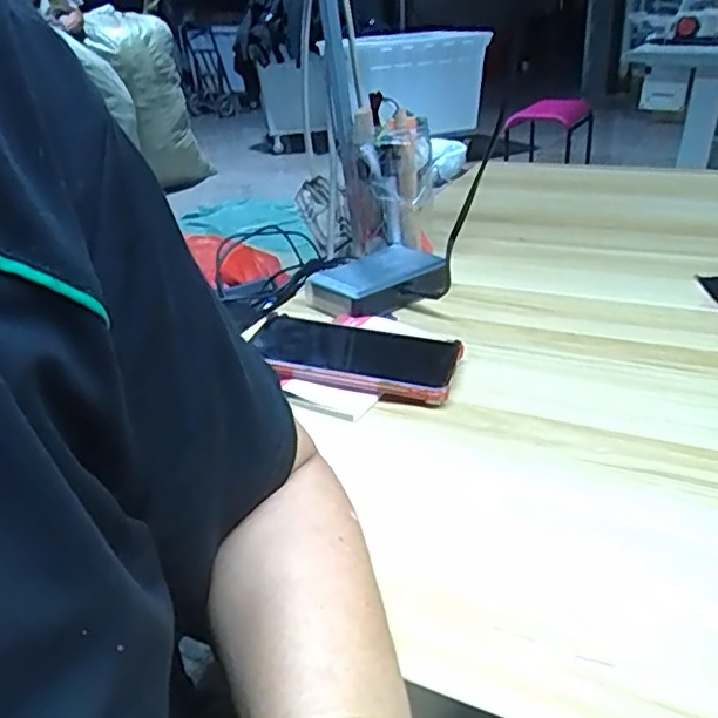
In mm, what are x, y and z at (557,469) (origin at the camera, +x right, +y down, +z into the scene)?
(125, 70, 424)

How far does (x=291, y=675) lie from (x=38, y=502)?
10.1 centimetres

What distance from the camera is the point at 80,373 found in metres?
0.179

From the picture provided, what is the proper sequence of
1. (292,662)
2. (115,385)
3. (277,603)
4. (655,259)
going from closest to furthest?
(115,385) → (292,662) → (277,603) → (655,259)

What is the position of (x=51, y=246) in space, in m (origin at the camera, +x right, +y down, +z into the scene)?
(-0.078, -0.028, 0.170)

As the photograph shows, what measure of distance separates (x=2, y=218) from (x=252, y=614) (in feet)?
0.517

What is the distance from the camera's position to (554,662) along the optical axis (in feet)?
0.983

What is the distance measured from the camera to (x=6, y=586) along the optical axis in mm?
151

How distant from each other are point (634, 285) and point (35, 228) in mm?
600

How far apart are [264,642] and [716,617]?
21.7 centimetres

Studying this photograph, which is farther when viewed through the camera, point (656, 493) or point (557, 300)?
point (557, 300)

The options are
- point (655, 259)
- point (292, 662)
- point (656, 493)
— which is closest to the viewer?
point (292, 662)

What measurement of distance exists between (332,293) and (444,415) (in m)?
0.202

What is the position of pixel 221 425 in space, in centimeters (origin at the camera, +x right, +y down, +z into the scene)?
(-5.2, 2.5, 25.1)

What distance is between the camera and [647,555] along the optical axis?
0.362 meters

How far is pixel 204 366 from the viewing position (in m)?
0.241

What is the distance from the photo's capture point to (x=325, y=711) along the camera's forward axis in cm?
19.7

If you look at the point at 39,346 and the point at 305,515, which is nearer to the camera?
the point at 39,346

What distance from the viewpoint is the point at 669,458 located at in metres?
0.415

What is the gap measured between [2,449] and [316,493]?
15.6 centimetres

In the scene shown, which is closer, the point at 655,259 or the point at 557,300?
the point at 557,300

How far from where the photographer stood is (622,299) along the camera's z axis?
63.2 centimetres

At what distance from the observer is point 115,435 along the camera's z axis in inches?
7.57
